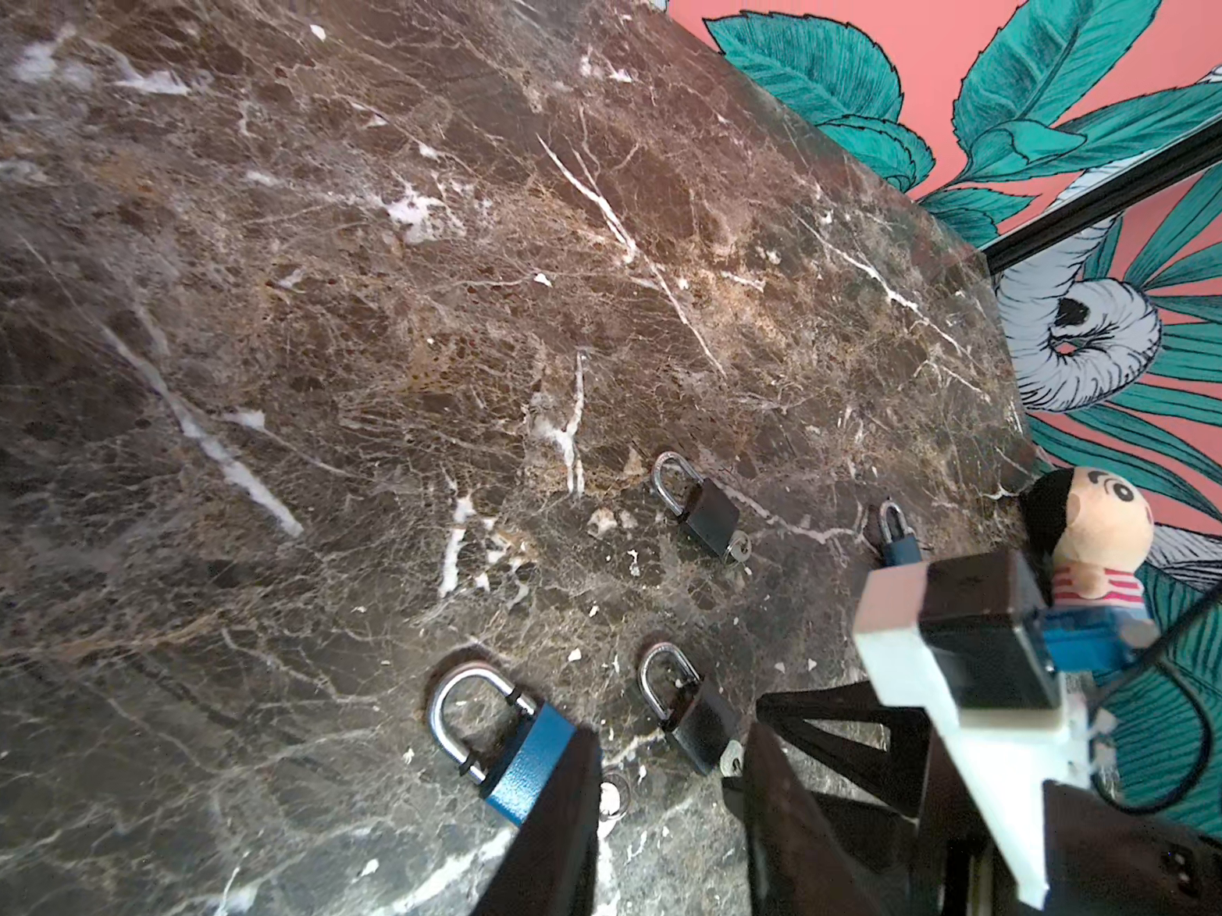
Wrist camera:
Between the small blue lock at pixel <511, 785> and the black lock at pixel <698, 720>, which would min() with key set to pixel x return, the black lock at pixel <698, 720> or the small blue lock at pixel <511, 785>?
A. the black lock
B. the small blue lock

B.

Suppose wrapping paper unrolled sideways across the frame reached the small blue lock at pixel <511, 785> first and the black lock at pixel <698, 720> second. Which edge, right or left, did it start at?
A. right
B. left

B.

